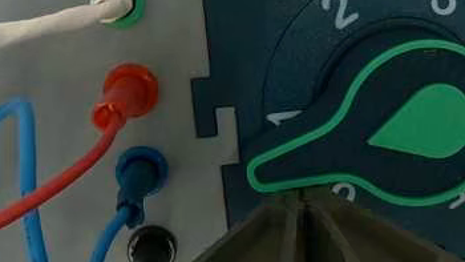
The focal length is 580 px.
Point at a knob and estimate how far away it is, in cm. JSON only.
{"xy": [392, 125], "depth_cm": 14.4}
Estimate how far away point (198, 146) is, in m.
0.161
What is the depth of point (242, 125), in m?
0.160
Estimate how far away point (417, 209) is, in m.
0.168
